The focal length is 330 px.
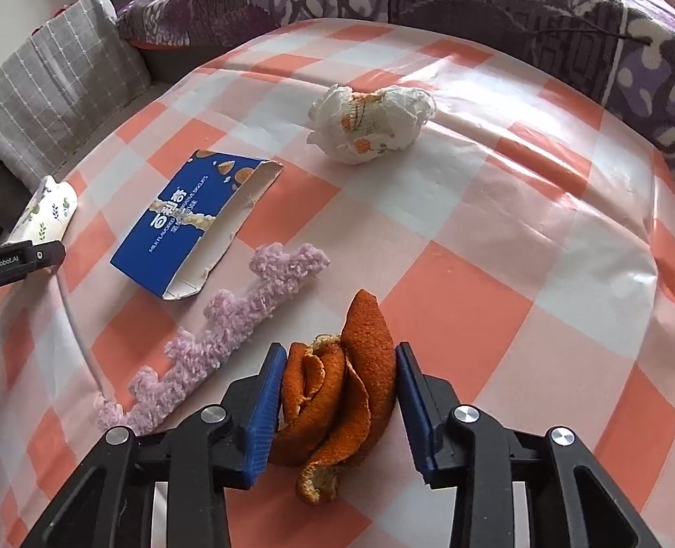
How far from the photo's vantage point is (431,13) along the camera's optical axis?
26.9 centimetres

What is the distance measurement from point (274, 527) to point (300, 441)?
0.049 meters

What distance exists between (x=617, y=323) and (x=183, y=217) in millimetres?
221

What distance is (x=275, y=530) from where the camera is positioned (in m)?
0.101

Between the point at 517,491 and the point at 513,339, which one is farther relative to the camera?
the point at 513,339

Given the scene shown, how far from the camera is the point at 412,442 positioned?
8.4 centimetres

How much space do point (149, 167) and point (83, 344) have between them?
14.6 centimetres

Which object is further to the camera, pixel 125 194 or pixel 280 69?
pixel 280 69

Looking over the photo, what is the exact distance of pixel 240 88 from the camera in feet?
0.806

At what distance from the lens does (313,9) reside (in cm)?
35.9

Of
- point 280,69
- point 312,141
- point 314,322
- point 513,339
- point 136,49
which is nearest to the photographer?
point 513,339

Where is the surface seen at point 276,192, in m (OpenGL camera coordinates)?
(-0.035, 0.047, -0.183)

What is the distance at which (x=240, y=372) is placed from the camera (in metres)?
0.136

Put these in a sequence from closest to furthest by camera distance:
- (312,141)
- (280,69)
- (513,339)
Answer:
(513,339)
(312,141)
(280,69)

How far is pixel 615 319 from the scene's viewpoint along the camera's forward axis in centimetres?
10.7

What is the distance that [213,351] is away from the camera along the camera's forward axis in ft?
0.437

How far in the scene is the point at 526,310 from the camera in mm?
124

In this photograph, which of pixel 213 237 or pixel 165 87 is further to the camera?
pixel 165 87

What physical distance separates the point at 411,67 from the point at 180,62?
2.917 feet

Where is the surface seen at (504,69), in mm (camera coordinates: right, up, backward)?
(144, 177, -217)

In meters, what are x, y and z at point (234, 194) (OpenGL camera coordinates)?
(-0.054, 0.041, -0.162)

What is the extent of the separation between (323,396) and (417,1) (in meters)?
0.398

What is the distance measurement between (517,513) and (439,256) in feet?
0.386
